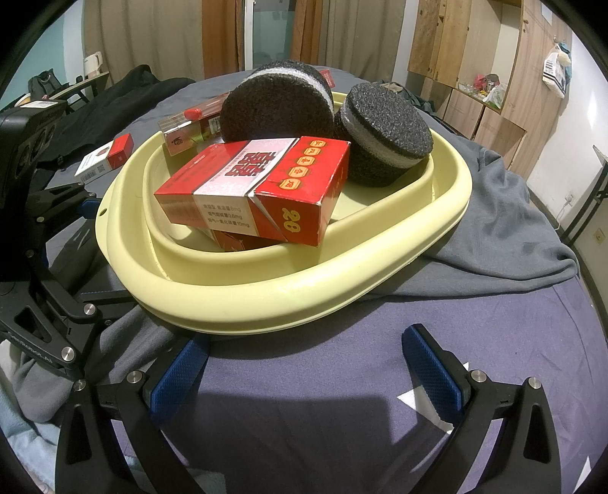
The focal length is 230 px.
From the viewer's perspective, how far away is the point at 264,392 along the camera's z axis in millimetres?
92

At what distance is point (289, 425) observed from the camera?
8.3 cm

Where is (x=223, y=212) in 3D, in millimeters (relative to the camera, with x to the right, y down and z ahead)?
(-29, -17, 83)

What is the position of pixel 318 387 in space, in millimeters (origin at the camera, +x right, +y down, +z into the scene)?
(8, 60, 95)

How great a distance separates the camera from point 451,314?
11.5 cm

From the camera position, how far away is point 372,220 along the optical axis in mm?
99

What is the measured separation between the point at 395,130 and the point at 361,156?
0.084 ft

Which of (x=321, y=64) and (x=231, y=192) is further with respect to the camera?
(x=321, y=64)

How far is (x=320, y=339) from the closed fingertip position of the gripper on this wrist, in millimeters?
22

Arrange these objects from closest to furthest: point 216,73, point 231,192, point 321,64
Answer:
1. point 231,192
2. point 216,73
3. point 321,64

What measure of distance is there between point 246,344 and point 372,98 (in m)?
0.155

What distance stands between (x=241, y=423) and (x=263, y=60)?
186.4 cm

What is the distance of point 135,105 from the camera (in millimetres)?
287

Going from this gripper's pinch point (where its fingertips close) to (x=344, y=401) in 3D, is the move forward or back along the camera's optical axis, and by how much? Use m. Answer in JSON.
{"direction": "back", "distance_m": 0.039}

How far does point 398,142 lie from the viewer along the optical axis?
0.107m

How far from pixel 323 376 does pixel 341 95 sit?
0.766ft

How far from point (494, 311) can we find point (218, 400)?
172 millimetres

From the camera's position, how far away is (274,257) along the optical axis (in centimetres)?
8.6

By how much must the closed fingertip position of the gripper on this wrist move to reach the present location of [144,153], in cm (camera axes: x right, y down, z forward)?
(-11.8, -11.4, 0.3)

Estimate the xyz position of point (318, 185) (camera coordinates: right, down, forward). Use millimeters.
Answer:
(6, -23, 73)

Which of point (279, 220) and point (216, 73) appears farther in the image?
point (216, 73)

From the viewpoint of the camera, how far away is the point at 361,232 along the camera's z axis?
0.322 ft

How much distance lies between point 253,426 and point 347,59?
1943 mm

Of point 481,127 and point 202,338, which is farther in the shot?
point 481,127

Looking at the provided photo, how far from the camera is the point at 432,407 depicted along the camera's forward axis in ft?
0.275

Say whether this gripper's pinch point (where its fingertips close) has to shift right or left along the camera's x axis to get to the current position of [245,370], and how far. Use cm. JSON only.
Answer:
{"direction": "left", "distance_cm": 2.7}

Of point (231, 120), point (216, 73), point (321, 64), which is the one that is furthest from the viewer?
point (321, 64)
